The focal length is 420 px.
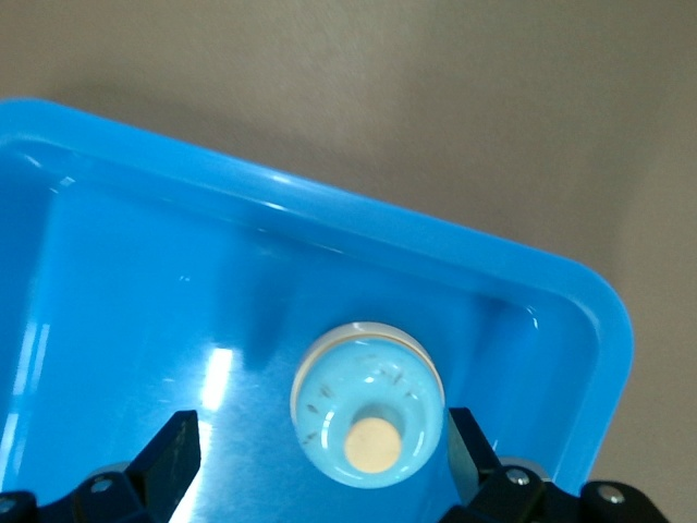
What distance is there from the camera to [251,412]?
0.190 meters

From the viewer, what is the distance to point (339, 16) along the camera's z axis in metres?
0.171

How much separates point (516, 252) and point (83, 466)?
0.212 metres

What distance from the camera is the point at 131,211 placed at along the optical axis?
17.7cm

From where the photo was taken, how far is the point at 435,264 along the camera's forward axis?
0.160 meters

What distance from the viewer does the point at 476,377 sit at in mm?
188

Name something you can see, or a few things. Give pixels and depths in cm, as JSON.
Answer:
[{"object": "light blue bell", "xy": [368, 420], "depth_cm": 14.6}]

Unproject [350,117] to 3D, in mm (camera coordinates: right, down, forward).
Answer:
(0, -61, 176)

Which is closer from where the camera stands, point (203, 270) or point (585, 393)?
point (585, 393)

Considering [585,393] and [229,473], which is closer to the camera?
[585,393]

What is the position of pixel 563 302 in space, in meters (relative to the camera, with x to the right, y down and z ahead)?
(0.081, 0.015, 0.159)

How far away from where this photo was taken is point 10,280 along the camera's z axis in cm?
16.9

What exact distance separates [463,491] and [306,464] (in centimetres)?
9.0

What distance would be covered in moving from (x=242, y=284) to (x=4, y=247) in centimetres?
9.2

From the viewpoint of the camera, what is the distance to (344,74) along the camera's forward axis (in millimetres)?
174

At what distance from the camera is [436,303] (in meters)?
0.184

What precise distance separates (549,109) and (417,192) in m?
0.065
